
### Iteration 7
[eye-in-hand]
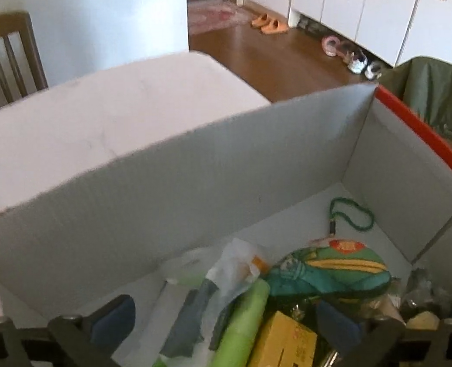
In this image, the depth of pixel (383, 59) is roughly 1713 millimeters.
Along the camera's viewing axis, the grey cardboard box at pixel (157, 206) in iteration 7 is 185 millimeters out.

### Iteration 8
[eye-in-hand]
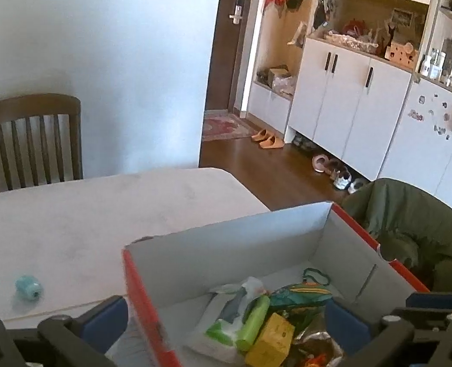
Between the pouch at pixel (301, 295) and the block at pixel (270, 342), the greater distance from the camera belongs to the pouch.
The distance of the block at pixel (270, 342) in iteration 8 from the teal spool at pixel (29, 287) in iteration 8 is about 292 millimeters.
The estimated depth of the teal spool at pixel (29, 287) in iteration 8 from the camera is 331 millimeters.
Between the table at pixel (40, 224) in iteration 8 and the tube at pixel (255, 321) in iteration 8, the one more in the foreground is the tube.
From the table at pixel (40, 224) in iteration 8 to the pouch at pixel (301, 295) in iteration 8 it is 407 millimeters.
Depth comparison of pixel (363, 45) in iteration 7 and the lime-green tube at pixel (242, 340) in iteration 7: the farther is pixel (363, 45) in iteration 7.
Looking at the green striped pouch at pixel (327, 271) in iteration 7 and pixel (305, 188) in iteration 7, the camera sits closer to the green striped pouch at pixel (327, 271) in iteration 7.
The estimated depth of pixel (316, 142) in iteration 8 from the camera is 2460 millimeters.
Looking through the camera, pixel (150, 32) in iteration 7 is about 1091 millimeters away.
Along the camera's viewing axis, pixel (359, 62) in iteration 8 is 1963 millimeters out.
